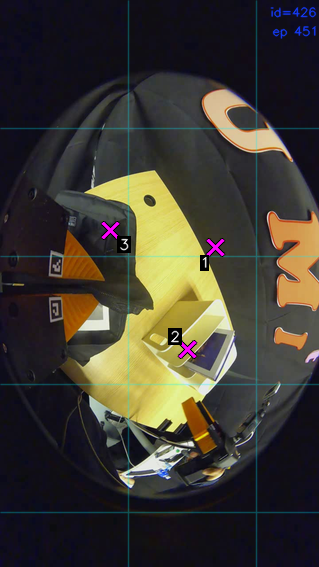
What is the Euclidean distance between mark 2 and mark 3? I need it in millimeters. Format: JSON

{"estimate_mm": 451}

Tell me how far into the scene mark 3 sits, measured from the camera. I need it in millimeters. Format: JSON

{"estimate_mm": 355}

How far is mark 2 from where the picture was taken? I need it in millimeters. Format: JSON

{"estimate_mm": 416}

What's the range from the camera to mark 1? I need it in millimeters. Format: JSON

{"estimate_mm": 580}

